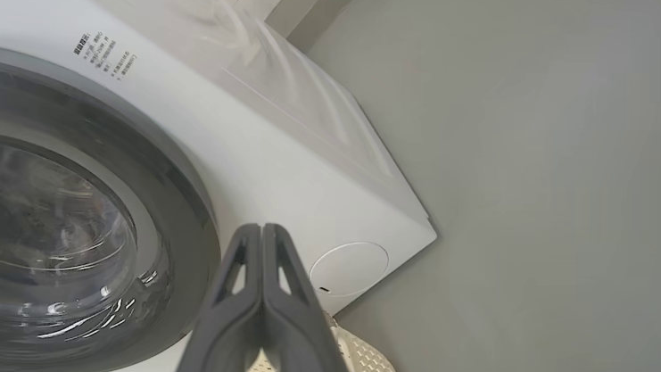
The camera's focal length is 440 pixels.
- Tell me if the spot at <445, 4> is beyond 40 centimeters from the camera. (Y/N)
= Y.
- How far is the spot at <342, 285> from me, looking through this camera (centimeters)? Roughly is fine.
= 61
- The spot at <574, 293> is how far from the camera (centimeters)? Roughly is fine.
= 48
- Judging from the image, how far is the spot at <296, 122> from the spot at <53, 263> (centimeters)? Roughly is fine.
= 35
